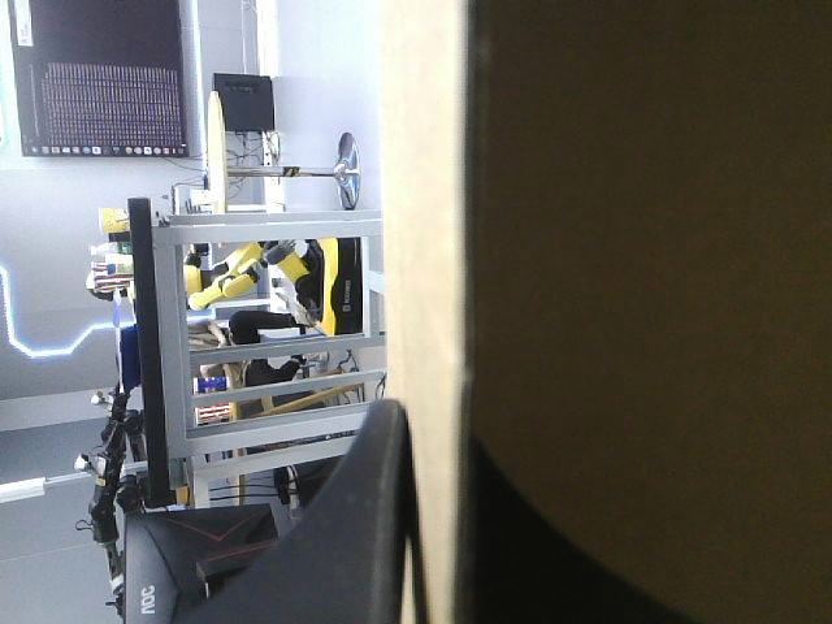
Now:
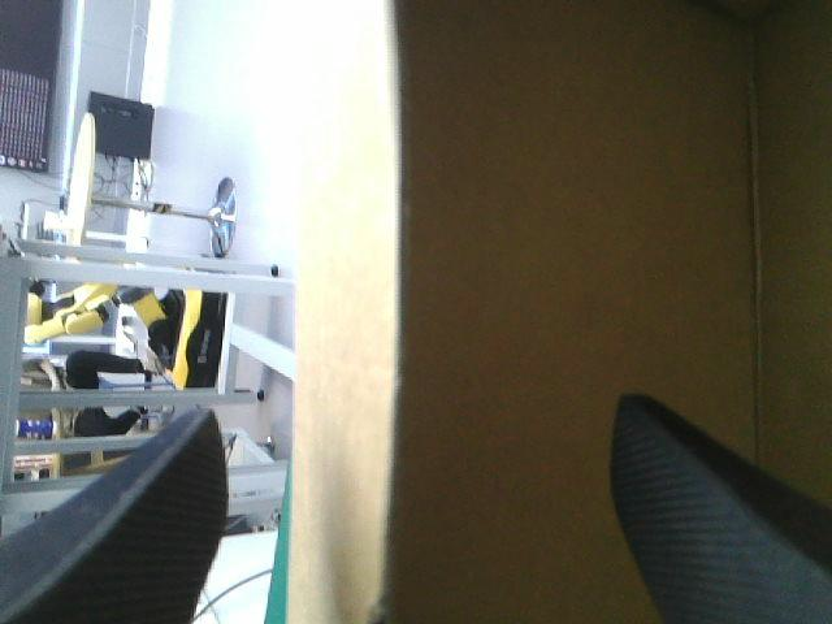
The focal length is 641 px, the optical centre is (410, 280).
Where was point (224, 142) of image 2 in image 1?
[339, 98]
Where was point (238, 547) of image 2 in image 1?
hidden
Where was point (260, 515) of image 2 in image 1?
hidden
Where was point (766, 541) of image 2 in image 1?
on the gripper
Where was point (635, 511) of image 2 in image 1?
on the gripper
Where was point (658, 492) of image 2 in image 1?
on the gripper
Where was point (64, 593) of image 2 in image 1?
on the gripper
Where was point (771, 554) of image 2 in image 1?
on the gripper
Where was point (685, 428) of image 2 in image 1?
on the gripper
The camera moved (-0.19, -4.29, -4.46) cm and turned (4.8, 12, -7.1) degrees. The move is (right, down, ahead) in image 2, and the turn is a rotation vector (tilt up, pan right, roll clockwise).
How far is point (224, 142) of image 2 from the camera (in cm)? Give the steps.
Same point in image 1: (339, 98)
Lens distortion: small
With the camera's turn undone = (339, 98) rotated by (-4.8, -12, 7.1) degrees = (222, 133)
Parallax in y = 133 - 142 = -9 px, too small to triangulate
Estimated depth: about 335.5 cm
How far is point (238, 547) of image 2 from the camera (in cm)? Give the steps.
Same point in image 1: hidden, so can't triangulate
Estimated depth: about 170.7 cm
